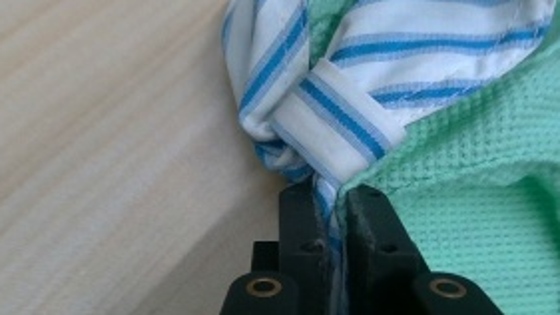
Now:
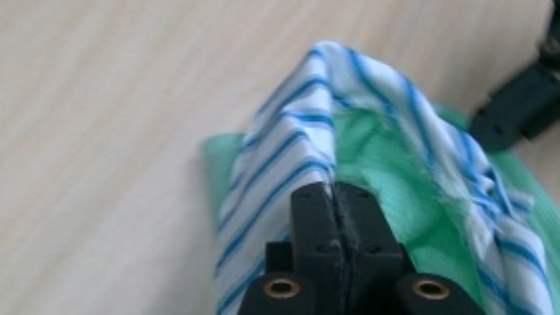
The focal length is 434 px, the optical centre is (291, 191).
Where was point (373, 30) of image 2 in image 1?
out of view
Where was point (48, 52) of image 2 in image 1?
out of view
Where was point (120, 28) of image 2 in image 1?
out of view
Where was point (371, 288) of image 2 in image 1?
on the gripper
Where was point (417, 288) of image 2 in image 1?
on the gripper
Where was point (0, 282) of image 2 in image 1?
[173, 75]
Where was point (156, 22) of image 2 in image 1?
out of view
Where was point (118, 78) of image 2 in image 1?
out of view
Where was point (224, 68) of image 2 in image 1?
out of view
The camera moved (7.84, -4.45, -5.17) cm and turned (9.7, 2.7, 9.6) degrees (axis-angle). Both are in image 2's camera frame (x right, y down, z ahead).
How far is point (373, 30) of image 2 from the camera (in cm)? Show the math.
Match in image 1: out of view, so can't triangulate
Depth by eye ~ 27.5 cm
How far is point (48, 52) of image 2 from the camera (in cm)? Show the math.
Match in image 1: out of view, so can't triangulate
Depth by eye ~ 24.4 cm
